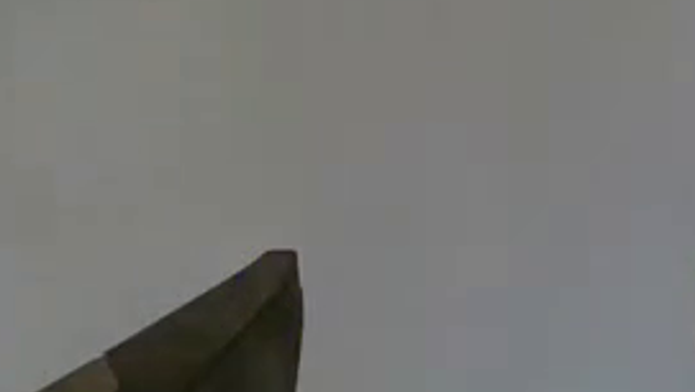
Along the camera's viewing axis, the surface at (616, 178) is 0.21 m out.
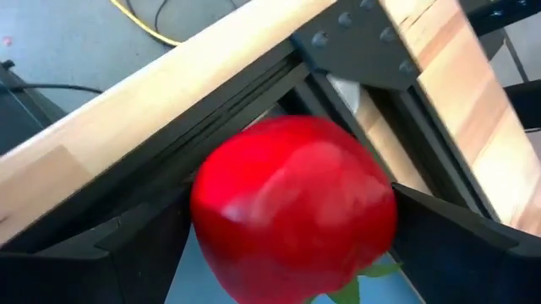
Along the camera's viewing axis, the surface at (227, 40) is 0.14 m out.
